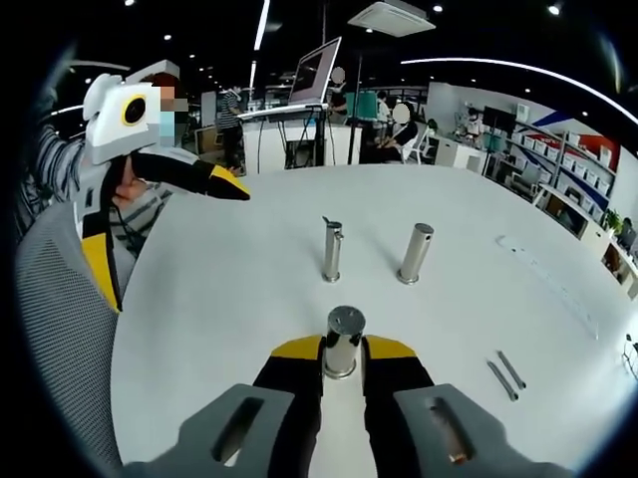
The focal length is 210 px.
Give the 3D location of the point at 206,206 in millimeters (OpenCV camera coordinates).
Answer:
(-236, -70, 344)

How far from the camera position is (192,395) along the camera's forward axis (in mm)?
99

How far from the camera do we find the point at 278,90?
134.56 inches

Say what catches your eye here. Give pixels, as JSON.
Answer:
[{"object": "loose cotter pin", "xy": [508, 369]}]

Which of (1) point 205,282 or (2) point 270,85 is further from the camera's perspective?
(2) point 270,85

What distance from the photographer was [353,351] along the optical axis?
0.110 meters

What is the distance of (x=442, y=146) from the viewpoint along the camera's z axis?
107.30 inches

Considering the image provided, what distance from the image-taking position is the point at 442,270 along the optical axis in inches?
9.16

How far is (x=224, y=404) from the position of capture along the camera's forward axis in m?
0.047

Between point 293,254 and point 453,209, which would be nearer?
point 293,254

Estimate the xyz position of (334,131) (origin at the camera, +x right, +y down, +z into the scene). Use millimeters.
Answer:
(25, -1033, 1758)

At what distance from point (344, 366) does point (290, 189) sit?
360 millimetres

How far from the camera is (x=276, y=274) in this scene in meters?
0.217

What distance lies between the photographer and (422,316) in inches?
7.00

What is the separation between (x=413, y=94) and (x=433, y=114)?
0.726 meters

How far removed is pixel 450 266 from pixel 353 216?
165 millimetres

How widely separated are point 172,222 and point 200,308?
22.3 centimetres

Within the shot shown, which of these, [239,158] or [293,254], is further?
[239,158]
